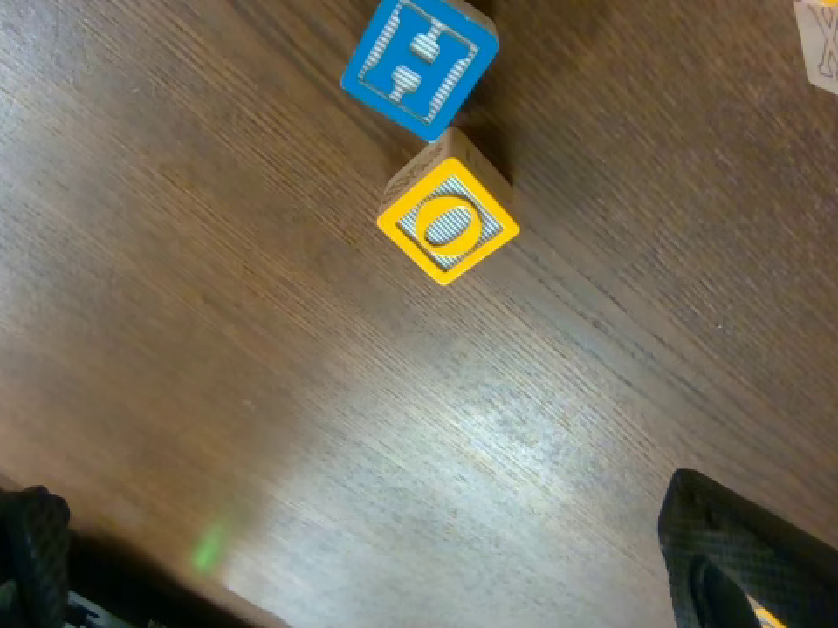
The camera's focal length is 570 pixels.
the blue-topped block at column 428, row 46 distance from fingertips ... 11 cm
